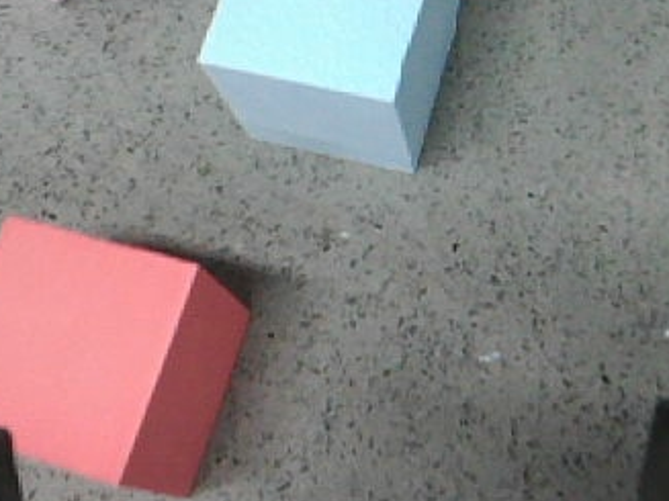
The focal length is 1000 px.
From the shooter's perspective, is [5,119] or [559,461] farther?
[5,119]

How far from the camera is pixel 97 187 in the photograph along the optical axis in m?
0.351

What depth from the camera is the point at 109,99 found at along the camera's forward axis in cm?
36.0

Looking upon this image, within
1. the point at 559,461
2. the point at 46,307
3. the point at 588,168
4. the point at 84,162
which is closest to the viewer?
the point at 46,307

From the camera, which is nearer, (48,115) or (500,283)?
(500,283)

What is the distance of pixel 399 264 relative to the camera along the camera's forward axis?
326 millimetres

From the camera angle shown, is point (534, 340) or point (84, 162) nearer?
point (534, 340)

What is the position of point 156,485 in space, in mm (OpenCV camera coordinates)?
(-50, 66, 286)

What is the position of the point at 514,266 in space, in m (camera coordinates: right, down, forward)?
(0.057, 0.005, 0.320)

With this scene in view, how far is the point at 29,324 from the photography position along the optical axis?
276 millimetres

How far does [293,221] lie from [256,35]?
0.072 metres

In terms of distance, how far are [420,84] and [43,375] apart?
138mm

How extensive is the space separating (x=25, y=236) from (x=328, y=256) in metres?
0.097

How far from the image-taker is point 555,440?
30.3 cm

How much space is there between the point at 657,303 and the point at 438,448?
0.080 m

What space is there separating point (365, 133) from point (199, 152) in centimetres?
7.1

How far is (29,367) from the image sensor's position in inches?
10.72

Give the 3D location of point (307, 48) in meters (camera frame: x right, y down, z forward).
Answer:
(-0.007, -0.057, 0.282)

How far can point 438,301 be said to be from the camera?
0.321 m

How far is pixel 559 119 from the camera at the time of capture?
0.331m

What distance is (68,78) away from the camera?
1.198 feet

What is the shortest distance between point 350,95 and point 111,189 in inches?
4.39

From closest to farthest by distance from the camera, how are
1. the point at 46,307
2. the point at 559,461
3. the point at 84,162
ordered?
the point at 46,307 → the point at 559,461 → the point at 84,162
